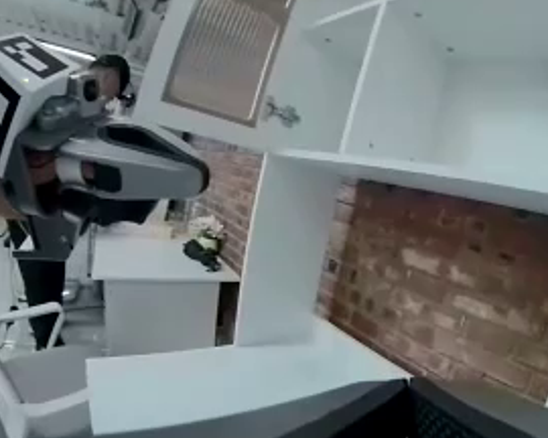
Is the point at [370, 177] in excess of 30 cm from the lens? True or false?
true
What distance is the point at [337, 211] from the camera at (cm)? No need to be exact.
100 cm
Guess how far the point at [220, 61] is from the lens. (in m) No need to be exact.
0.69 m
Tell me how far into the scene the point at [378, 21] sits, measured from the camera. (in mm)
499 mm
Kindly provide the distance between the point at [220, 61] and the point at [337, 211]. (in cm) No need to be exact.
56 cm
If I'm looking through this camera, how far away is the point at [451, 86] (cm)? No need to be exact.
59 cm
